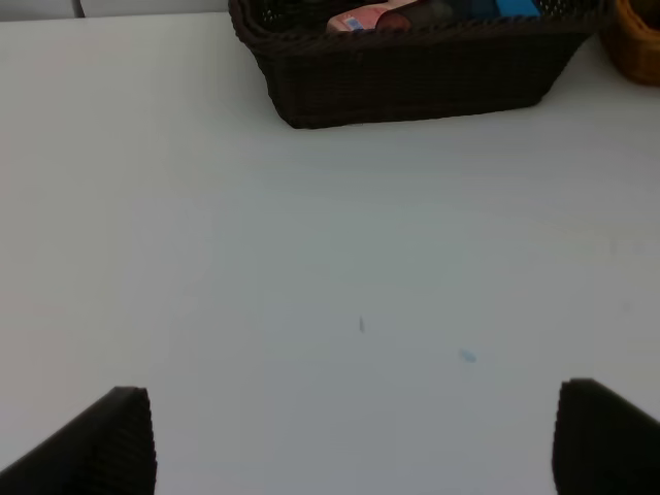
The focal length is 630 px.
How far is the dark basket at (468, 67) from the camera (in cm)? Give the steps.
Physical size ≈ 24.5 cm
Edges: (258, 63), (565, 63)
Size in the image = 565 − 258 = 307 px
Depth = focal length × physical size ÷ size in the image = 630 × 24.5 ÷ 307 = 50.3 cm
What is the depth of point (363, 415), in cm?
38.1
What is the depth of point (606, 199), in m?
0.488
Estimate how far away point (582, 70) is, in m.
0.581
